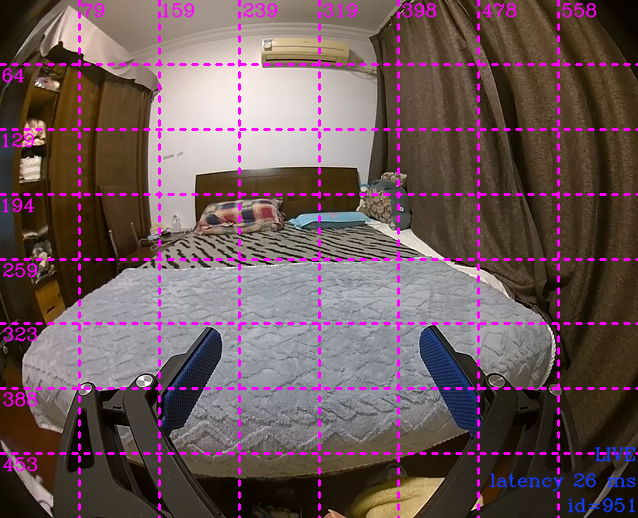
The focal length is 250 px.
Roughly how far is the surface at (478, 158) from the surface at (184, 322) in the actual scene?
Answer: approx. 1325 millimeters
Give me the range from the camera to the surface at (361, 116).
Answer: approx. 2028 millimeters
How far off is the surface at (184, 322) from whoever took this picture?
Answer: approx. 542 millimeters
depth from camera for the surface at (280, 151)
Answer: approx. 2045 millimeters
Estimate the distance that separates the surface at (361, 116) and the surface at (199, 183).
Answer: approx. 1639 millimeters
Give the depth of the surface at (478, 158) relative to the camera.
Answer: approx. 906 millimeters
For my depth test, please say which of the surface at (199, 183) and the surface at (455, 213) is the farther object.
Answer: the surface at (199, 183)
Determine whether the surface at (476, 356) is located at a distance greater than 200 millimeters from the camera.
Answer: yes
